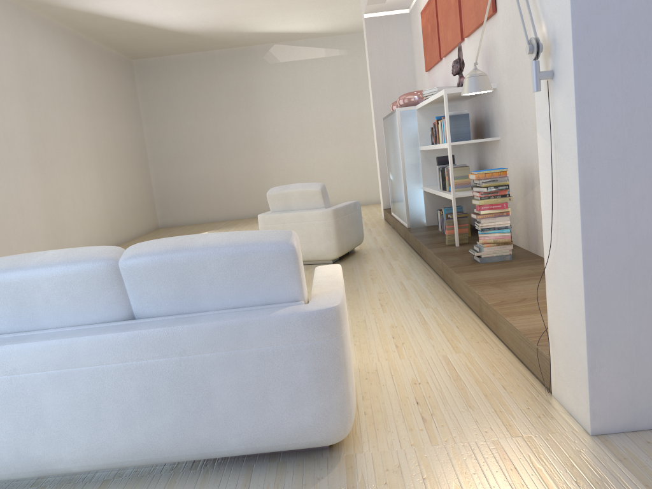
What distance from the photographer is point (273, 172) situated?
40.0ft

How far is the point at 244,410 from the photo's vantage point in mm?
1996

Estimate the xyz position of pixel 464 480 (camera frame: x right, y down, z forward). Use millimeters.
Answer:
(450, 767, 1837)

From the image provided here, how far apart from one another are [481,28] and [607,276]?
12.7 ft

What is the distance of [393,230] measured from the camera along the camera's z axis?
25.6 ft

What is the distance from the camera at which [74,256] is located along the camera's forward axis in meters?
2.04

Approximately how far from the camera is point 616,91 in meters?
1.83

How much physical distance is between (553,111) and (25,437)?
2213 mm

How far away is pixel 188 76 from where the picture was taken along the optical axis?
11907 mm

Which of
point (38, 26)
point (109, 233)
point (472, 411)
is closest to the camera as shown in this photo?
point (472, 411)

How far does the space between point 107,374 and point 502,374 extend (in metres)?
1.72

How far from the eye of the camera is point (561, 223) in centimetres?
206

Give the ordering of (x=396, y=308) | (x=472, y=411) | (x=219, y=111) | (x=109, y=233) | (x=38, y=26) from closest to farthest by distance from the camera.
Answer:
(x=472, y=411) < (x=396, y=308) < (x=38, y=26) < (x=109, y=233) < (x=219, y=111)

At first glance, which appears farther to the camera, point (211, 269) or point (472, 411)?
point (472, 411)

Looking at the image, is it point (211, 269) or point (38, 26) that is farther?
point (38, 26)

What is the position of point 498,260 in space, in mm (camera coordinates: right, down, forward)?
(1310, 119, 4295)

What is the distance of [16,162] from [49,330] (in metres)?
5.82

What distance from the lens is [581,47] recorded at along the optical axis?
1.81 meters

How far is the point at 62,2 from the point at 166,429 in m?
7.57

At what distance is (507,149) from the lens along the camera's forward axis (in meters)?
4.80

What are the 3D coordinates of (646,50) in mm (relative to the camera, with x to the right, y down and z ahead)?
(1030, -623, 1815)

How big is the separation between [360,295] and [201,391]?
2.52 metres

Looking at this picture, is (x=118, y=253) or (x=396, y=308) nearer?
(x=118, y=253)
